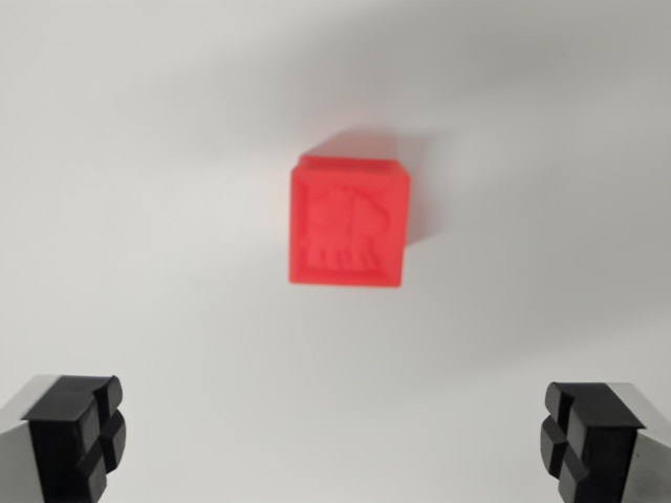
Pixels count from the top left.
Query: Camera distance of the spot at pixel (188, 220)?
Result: approximately 29.7 centimeters
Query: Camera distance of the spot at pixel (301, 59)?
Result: approximately 27.1 centimeters
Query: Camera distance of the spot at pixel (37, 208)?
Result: approximately 29.7 centimeters
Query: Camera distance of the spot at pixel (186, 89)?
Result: approximately 27.7 centimeters
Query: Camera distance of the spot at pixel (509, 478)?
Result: approximately 34.5 centimeters
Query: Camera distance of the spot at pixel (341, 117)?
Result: approximately 27.9 centimeters
